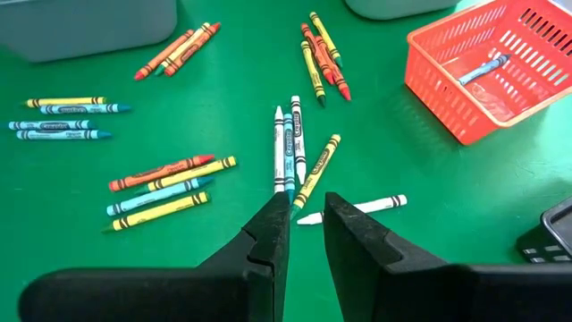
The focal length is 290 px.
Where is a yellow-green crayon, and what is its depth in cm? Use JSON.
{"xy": [193, 200], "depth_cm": 24.4}
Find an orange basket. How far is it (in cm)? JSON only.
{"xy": [521, 28], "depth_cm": 29.9}
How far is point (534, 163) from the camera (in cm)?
26.1
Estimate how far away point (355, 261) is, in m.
0.075
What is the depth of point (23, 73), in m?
0.322
